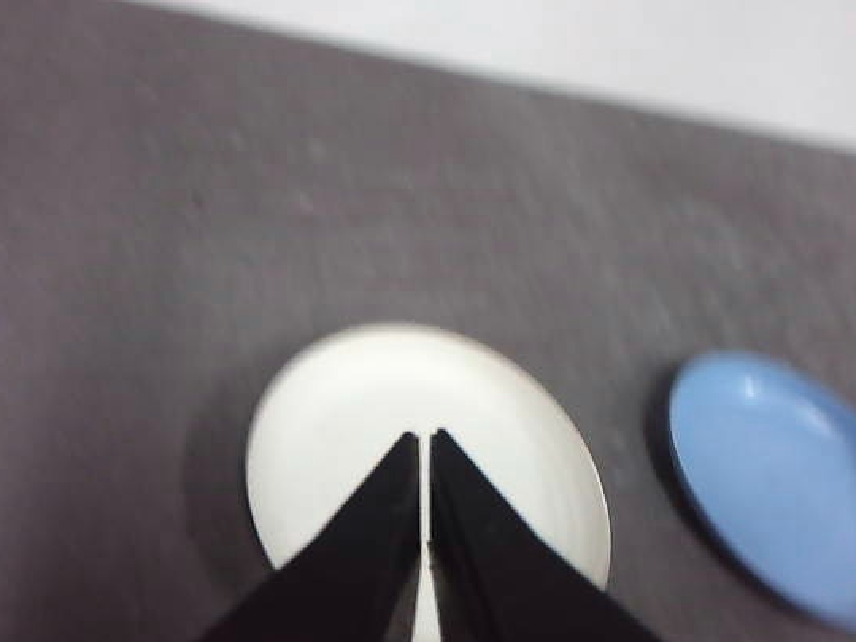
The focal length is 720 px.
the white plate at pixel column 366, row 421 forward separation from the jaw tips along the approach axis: 10.3 in
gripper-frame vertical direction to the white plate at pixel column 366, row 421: down
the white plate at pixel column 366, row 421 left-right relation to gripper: left
